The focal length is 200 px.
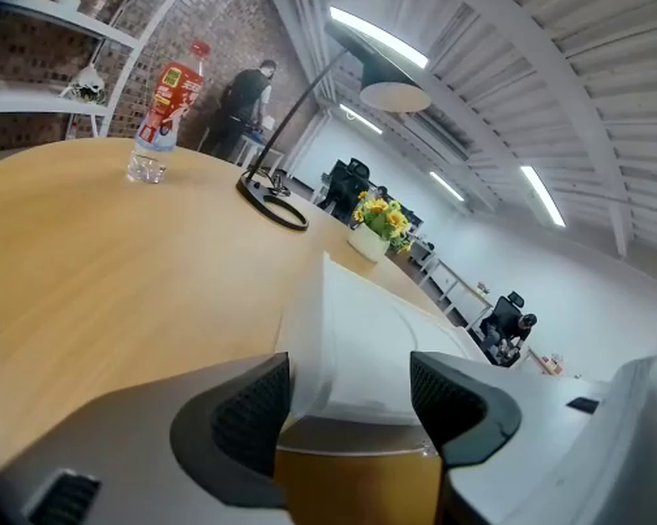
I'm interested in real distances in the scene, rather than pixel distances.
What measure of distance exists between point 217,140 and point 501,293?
17.350 ft

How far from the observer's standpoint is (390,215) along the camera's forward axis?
1.718 ft

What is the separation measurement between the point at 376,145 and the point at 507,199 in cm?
351.3

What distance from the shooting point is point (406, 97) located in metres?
0.316

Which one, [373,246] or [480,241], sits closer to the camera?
[373,246]

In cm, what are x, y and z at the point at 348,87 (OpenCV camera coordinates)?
(31.3, -373.5, 333.0)

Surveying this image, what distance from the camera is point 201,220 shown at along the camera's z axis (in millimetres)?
267

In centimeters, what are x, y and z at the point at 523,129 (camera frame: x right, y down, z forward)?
(255.4, -179.7, 153.4)

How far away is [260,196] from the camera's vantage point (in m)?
0.441

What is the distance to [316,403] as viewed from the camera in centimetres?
8.9

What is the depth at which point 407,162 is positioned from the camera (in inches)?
171.60

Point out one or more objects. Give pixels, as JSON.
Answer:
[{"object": "tray", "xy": [359, 326]}]

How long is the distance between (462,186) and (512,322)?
12.016ft

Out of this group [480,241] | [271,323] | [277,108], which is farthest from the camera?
[480,241]

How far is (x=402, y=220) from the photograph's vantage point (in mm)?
542

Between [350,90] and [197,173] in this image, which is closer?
[197,173]

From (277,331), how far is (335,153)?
5.201 m

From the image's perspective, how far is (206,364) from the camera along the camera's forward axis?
0.425 feet
